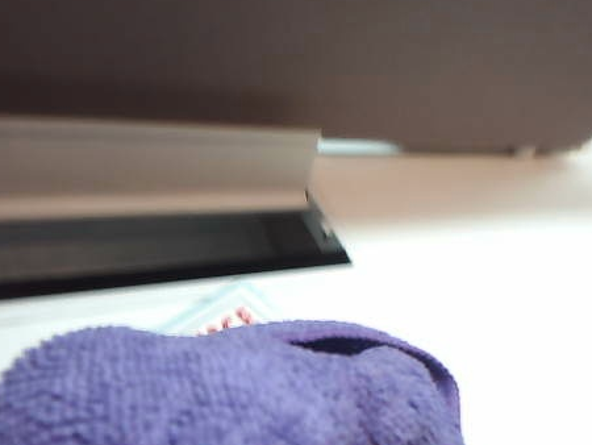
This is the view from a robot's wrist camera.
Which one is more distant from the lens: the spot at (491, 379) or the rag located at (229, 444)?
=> The spot at (491, 379).
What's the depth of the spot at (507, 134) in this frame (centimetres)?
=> 59.9 centimetres.
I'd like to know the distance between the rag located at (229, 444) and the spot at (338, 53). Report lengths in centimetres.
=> 39.6 centimetres.
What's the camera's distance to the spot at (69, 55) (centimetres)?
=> 38.4 centimetres.
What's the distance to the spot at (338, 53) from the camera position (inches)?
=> 17.7 inches.
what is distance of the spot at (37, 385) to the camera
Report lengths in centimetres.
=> 9.0 centimetres.
